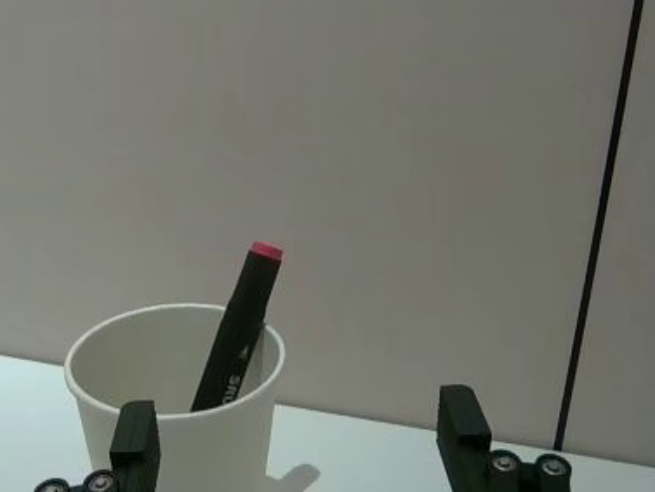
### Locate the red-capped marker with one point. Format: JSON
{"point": [237, 339]}

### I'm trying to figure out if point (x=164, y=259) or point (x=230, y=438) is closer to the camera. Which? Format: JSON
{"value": "point (x=230, y=438)"}

